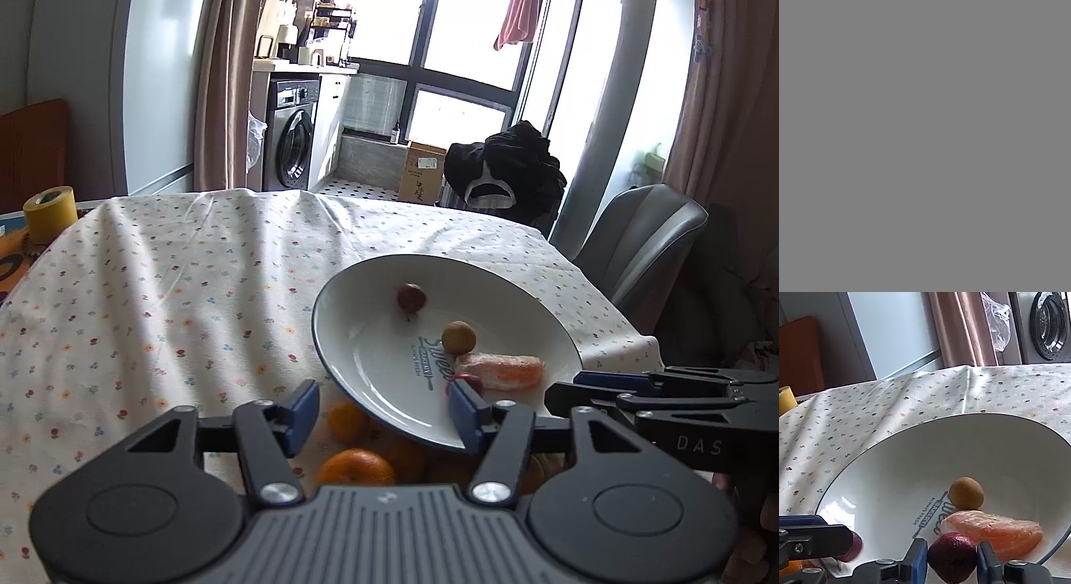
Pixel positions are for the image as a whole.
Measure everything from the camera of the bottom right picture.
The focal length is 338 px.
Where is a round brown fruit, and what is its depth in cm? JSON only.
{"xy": [965, 493], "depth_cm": 25.5}
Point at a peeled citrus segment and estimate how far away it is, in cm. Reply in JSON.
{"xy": [997, 530], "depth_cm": 21.0}
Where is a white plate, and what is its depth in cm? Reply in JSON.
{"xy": [871, 484], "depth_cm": 30.3}
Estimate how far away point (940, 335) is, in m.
1.241
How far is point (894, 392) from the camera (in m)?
0.541
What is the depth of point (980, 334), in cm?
131.8
